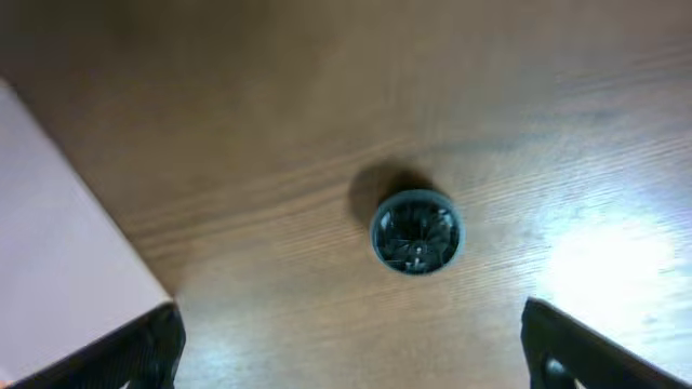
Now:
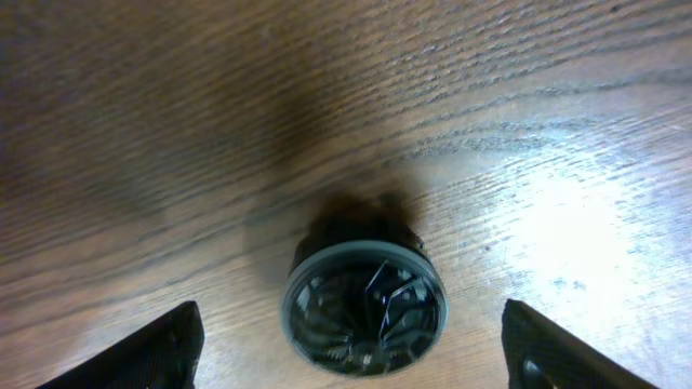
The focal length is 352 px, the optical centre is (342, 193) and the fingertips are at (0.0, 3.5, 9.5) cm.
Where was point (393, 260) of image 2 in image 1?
[435, 203]
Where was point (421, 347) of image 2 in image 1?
[448, 256]
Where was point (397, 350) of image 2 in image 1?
[433, 255]
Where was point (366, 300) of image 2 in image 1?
[419, 225]
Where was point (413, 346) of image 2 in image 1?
[443, 254]
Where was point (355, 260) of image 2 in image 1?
[415, 201]
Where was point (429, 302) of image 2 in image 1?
[454, 227]
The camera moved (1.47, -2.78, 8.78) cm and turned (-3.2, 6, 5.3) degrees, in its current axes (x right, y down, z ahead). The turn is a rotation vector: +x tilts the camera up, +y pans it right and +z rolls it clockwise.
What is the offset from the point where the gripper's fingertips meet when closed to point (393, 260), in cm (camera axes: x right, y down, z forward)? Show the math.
In image 1: (435, 203)
Lens distortion: small
Without the rotation = (435, 203) rotated by (3.2, -6, -5.3) degrees = (396, 177)
Shift in y = 177 - 260 = -83 px
Pixels from centre = 177 - 193 = -16 px
Depth = (focal length × move down - pixels from centre × move ahead) / shift = (352 × (-2.78) - (-16) × 8.78) / (-83) = (-978.56 - (-140.48)) / (-83) = -838.08 / (-83) = 10.1 cm
Right of the camera = (x - centre x) × depth / focal length = (393 - 342) × 10.1 / 352 = 1.5 cm
Down from the camera = (y - centre y) × depth / focal length = (260 - 193) × 10.1 / 352 = 1.9 cm
Offset = (right, down, depth) - fingertips = (1.5, 1.9, 10.1) - (0.0, 3.5, 9.5) = (1.5, -1.6, 0.6) cm
Is that point where the fingertips would close? maybe
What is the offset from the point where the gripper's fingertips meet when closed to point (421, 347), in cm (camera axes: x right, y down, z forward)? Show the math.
In image 1: (448, 256)
Lens distortion: small
Without the rotation = (448, 256) rotated by (3.2, -6, -5.3) degrees = (413, 227)
Shift in y = 227 - 347 = -120 px
Pixels from centre = 227 - 193 = 34 px
Depth = (focal length × move down - pixels from centre × move ahead) / shift = (352 × (-2.78) - 34 × 8.78) / (-120) = (-978.56 - 298.52) / (-120) = -1277.08 / (-120) = 10.6 cm
Right of the camera = (x - centre x) × depth / focal length = (421 - 342) × 10.6 / 352 = 2.4 cm
Down from the camera = (y - centre y) × depth / focal length = (347 - 193) × 10.6 / 352 = 4.6 cm
Offset = (right, down, depth) - fingertips = (2.4, 4.6, 10.6) - (0.0, 3.5, 9.5) = (2.4, 1.1, 1.1) cm
Is that point where the fingertips would close? maybe
